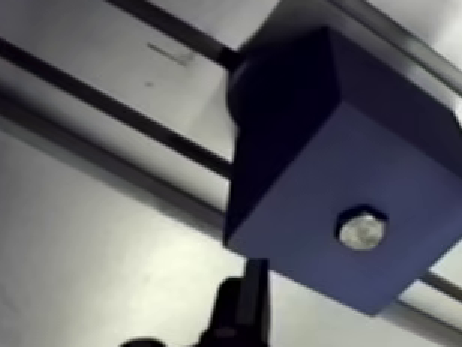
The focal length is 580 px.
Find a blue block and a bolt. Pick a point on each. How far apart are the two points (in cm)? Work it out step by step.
Blue block: pixel (351, 143), depth ≈ 18.8 cm
Bolt: pixel (362, 221), depth ≈ 20.6 cm
Difference in the image plane ≈ 2.6 cm
Depth difference = 20.6 − 18.8 = 1.8 cm
Total distance = √(difference in the image plane² + depth difference²) = √(2.6² + 1.8²) = 3.2 cm
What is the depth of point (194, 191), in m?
0.287
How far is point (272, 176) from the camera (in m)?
0.202
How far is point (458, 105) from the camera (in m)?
0.257
